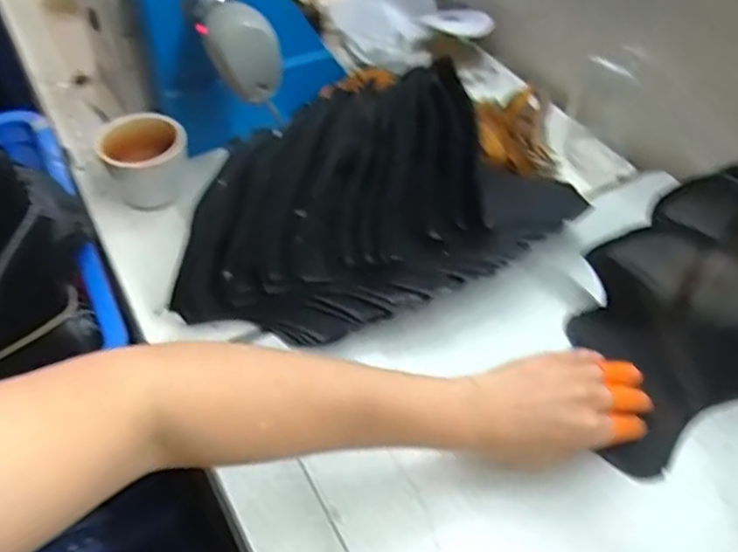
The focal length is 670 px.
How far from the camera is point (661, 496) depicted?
474 millimetres

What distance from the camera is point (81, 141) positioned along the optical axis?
0.74 m

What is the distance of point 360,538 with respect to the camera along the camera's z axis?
18.08 inches

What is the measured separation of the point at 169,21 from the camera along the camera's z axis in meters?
0.62

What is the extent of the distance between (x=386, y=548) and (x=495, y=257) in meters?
0.24

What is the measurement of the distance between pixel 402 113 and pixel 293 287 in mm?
164

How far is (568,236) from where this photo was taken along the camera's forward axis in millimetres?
591

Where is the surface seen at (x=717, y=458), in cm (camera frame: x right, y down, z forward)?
(25.5, 13.4, 49.2)

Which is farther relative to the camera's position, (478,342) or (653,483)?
(478,342)

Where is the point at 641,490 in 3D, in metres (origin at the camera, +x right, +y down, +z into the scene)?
(0.193, 0.152, 0.477)

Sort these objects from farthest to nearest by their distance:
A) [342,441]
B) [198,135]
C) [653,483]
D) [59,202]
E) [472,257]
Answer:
1. [198,135]
2. [59,202]
3. [472,257]
4. [653,483]
5. [342,441]

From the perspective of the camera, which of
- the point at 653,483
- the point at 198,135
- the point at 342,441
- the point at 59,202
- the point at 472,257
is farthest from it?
the point at 198,135

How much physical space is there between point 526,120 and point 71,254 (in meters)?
0.46

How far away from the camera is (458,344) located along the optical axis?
0.58 m

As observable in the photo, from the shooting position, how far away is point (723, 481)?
1.577 ft

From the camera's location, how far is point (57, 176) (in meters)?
0.70

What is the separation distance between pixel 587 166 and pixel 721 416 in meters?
0.32

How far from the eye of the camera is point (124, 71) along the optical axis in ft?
2.42

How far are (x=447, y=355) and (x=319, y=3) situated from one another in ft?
1.85

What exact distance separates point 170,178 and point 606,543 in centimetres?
50.7

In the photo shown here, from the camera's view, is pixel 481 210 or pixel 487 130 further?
pixel 487 130

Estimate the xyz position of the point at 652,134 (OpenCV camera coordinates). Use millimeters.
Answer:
(291, -146, 692)

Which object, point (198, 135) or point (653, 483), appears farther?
point (198, 135)
